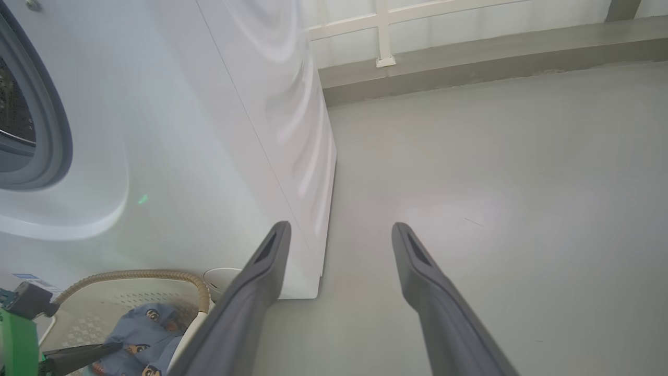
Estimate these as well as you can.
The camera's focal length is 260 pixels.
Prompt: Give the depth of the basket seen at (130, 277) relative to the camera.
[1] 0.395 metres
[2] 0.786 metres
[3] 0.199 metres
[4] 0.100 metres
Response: 1

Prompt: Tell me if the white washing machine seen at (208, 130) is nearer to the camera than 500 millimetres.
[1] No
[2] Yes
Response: 2

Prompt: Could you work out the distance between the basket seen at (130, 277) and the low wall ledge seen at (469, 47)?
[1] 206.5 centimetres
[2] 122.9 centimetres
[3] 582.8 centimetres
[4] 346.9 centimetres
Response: 2

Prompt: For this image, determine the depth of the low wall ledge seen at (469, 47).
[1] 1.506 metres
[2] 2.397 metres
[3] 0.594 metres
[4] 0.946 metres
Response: 4

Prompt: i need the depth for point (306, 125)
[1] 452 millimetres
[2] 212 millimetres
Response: 1

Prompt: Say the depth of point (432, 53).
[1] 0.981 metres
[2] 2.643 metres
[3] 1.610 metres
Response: 1

